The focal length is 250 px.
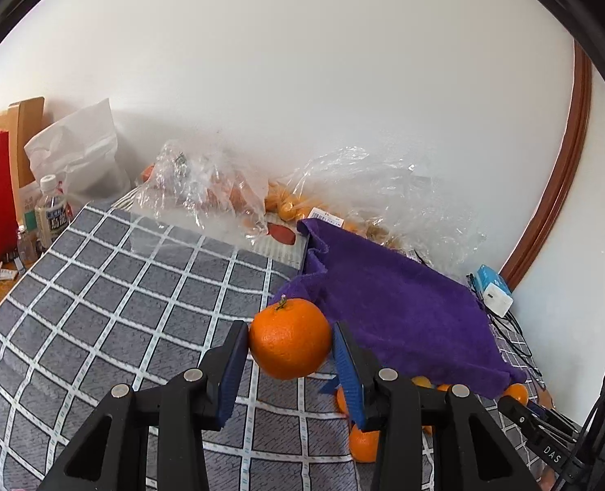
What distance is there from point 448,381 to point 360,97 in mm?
479

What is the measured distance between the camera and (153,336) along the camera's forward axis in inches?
6.44

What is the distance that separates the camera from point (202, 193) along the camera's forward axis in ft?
1.005

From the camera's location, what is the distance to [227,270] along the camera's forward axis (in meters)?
0.260

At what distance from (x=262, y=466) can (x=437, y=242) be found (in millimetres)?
501

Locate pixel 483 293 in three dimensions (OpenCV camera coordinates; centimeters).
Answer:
(42.8, 10.2, 46.9)

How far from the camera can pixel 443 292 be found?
0.394m

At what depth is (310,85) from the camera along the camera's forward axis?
400 mm

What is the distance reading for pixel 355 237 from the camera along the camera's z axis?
378 mm

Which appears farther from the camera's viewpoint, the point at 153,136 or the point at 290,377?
the point at 153,136

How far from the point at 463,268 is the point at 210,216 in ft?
2.111

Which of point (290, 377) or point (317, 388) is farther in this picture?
point (317, 388)

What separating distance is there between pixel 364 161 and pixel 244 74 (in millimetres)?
278

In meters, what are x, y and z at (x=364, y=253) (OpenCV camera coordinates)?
(0.096, 0.012, 0.379)

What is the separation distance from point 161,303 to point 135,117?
45.6 cm

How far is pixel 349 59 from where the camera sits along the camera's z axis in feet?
1.222

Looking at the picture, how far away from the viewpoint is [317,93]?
16.07 inches

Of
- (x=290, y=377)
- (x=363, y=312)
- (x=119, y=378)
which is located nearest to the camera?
(x=290, y=377)

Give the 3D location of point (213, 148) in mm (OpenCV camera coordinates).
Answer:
(-133, -151, 346)

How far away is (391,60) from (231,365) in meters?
0.537

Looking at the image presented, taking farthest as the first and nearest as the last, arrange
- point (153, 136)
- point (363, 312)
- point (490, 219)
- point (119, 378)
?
point (490, 219) → point (153, 136) → point (363, 312) → point (119, 378)

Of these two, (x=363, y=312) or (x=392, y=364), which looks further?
(x=363, y=312)

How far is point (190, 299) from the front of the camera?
0.691ft
